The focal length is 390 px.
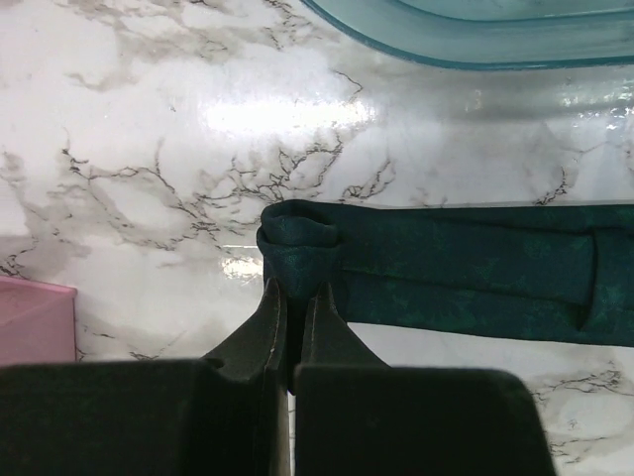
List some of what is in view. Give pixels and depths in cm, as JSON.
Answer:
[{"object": "marble table", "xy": [149, 149], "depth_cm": 19.7}, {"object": "blue tub", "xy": [475, 45], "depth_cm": 16.5}, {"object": "teal necktie", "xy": [466, 270], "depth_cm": 17.7}]

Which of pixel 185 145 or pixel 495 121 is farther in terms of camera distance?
pixel 185 145

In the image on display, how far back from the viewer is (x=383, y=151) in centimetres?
18.1

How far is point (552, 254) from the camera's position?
0.170 metres

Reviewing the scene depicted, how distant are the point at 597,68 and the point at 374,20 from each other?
96mm

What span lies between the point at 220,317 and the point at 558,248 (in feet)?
0.559

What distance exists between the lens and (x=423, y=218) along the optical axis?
18.0cm

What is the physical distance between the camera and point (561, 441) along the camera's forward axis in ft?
0.661

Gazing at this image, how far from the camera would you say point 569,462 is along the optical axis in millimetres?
204

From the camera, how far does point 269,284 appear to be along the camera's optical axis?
0.435 feet

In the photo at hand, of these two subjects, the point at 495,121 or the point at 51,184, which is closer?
the point at 495,121

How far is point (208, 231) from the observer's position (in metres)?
0.203

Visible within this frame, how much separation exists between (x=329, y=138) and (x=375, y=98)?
28mm

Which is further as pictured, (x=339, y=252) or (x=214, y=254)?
(x=214, y=254)

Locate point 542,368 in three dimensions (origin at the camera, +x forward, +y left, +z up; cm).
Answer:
(19.4, -11.2, -6.3)

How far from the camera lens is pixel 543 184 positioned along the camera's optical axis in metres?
0.174

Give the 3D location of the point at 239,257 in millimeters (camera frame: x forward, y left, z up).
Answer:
(204, 42, -8)

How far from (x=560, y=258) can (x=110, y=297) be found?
234mm
